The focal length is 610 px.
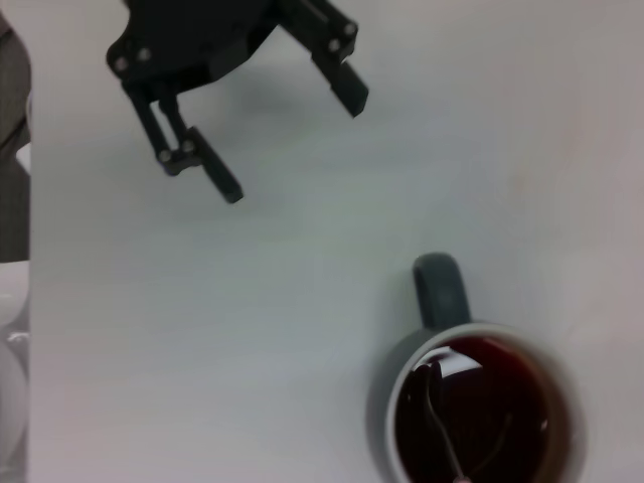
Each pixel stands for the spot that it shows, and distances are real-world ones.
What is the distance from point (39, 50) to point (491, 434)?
13.58 inches

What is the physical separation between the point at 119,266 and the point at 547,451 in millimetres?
249

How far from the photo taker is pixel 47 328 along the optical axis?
0.34 m

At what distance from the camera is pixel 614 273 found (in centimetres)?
33.1

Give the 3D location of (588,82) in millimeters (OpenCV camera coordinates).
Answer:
(150, -93, 355)

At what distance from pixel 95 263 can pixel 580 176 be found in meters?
0.28

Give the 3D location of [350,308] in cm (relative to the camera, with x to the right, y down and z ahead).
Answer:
(1.2, 3.6, 33.4)

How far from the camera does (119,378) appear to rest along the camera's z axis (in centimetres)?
33.1

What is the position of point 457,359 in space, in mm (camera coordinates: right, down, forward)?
(68, 62, 325)

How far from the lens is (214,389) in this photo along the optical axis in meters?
0.33

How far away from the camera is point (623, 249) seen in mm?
334

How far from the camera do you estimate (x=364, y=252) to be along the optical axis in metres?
0.34

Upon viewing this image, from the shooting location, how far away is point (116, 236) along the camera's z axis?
349 mm

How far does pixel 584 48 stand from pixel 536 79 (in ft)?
0.11

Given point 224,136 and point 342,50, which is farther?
point 224,136

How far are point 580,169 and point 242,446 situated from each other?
239 millimetres

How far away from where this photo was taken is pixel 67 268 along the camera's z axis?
0.35 metres

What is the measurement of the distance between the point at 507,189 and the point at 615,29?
118 mm

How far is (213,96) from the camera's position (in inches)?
14.38
